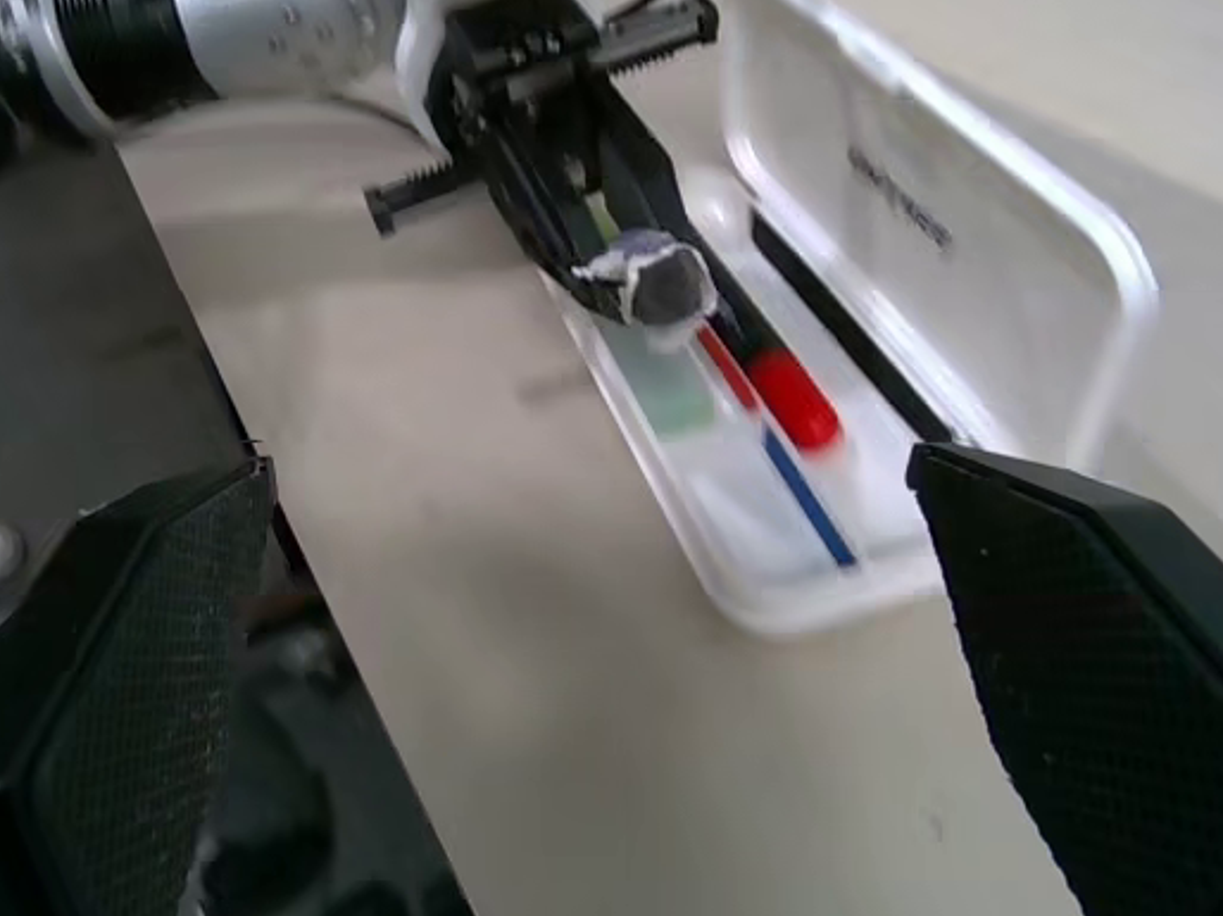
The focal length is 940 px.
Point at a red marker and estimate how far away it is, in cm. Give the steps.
Pixel: (784, 393)
Opposite edges: (764, 351), (827, 448)
Span in the image = √((827 − 764)² + (448 − 351)²) = 116 px
Real span ≈ 3.7 cm
Depth = focal length × real span ÷ span in the image = 940 × 3.7 ÷ 116 = 30.0 cm
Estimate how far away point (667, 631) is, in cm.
24.2
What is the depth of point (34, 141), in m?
0.325
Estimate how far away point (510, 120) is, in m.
0.268
